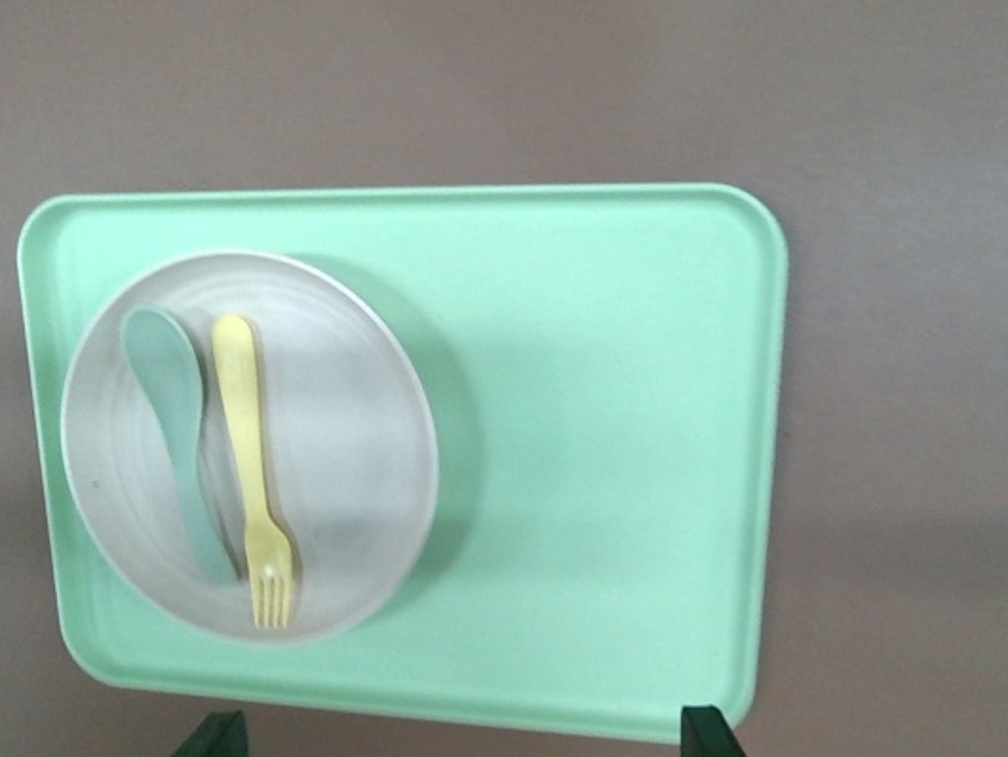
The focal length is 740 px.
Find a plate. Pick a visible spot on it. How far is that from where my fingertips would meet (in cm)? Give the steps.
Where the fingertips would meet: pixel (466, 721), depth ≈ 16.4 cm
Plate: pixel (350, 446), depth ≈ 37.0 cm
Ahead = object depth - fingertip depth = 37.0 - 16.4 = 20.6 cm
Right of the fingertips ≈ -7.1 cm
Down from the fingertips ≈ -6.4 cm
Distance = sqrt(ahead^2 + right^2 + down^2) = sqrt(20.6^2 + (-7.1)^2 + (-6.4)^2) = 22.7 cm
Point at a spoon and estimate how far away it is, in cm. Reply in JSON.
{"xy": [160, 354], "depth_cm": 36.0}
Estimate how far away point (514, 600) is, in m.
0.37
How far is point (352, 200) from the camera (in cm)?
35.0
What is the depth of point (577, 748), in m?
0.38
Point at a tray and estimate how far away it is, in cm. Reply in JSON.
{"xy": [588, 328], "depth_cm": 34.2}
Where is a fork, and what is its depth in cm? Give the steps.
Position in the image: (267, 544)
Edges: (232, 313), (280, 626)
Span in the image = sqrt((280 - 232)^2 + (626 - 313)^2) = 317 px
Actual span ≈ 16.2 cm
Distance = focal length * actual span / span in the image = 740 * 16.2 / 317 = 37.8 cm
